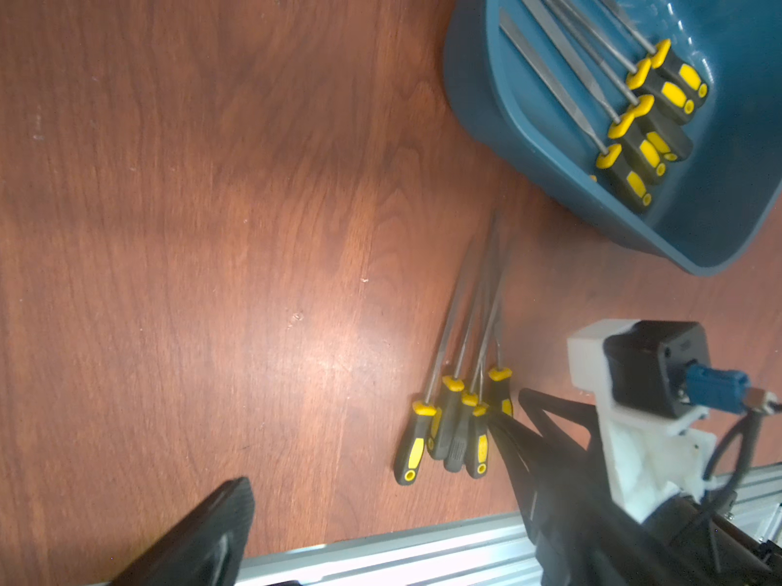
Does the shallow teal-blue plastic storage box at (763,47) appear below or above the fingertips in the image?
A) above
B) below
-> A
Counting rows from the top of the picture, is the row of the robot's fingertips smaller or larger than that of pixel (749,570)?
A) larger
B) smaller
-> B
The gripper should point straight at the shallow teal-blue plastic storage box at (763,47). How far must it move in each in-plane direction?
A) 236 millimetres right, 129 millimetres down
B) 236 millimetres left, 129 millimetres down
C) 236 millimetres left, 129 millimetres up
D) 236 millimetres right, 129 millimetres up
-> D
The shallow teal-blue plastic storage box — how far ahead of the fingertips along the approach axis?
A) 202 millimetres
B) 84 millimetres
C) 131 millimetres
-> A
